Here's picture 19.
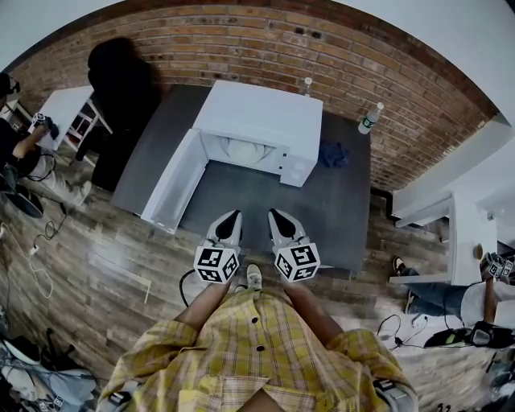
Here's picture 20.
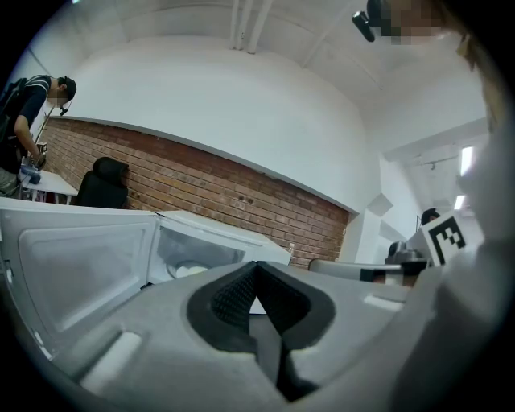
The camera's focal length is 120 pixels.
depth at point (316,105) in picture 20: 94.6 centimetres
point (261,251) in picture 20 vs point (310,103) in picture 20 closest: point (261,251) in picture 20
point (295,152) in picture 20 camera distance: 85.2 centimetres
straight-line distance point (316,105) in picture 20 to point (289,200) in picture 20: 101.6 centimetres
